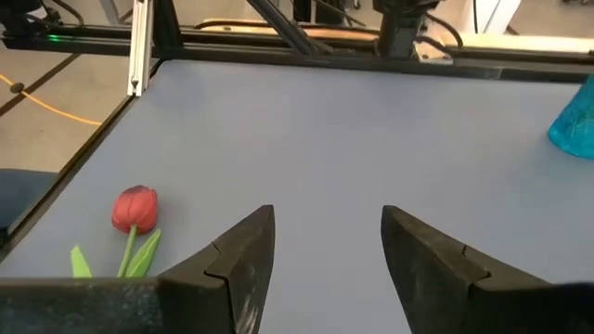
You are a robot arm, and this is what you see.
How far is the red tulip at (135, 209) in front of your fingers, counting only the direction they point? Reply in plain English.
In the gripper's forward direction, the gap from the tips to the red tulip at (135, 209) measures 12.7 cm.

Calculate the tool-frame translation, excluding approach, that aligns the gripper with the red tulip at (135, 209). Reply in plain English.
The sideways and vertical offset from the gripper's axis to the red tulip at (135, 209) is 15.0 cm to the left and 6.5 cm down.

